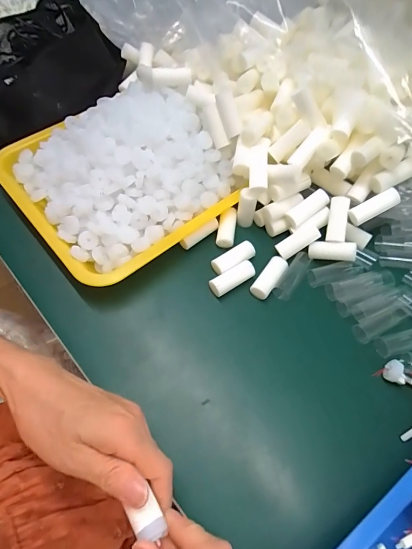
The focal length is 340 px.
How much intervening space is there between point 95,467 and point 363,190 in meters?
0.374

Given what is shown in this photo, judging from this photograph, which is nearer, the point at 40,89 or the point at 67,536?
the point at 67,536

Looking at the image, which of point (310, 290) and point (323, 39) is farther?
point (323, 39)

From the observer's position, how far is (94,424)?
0.735ft

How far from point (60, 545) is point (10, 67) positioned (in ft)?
1.855

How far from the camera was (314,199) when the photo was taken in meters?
0.397

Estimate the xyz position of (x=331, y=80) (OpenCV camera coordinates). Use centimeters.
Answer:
(15.0, -23.3, 40.6)

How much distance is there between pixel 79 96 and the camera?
482 mm

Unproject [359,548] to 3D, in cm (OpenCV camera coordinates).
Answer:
(11.1, 19.8, 24.0)

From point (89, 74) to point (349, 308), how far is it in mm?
477

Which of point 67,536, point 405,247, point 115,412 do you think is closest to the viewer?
point 115,412

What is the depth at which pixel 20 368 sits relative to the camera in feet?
0.802

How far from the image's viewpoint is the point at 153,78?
44.5cm

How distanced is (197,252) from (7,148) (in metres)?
0.281

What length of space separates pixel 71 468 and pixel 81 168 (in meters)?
0.305

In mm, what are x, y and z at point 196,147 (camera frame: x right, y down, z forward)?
(-11, -156, 415)

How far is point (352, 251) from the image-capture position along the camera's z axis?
37.5 cm

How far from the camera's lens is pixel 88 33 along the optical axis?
0.484 m

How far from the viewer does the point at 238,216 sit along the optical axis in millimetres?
417

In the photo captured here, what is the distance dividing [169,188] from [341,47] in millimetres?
279

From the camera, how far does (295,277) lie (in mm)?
378

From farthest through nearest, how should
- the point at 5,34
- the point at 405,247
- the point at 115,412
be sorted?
the point at 5,34
the point at 405,247
the point at 115,412
